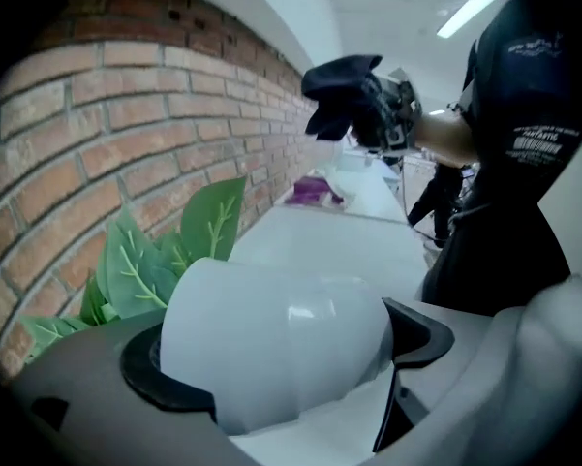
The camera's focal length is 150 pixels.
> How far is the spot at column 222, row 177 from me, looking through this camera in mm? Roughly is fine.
Around 394 mm
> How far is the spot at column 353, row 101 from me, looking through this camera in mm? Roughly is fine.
Around 119 mm
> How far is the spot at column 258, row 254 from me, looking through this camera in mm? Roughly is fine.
Around 449 mm
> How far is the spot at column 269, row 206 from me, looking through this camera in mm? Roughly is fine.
Around 692 mm
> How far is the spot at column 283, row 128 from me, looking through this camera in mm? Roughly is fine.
Around 672 mm
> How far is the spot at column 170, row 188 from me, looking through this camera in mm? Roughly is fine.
Around 258 mm
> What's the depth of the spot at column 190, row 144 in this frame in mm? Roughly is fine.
Around 273 mm
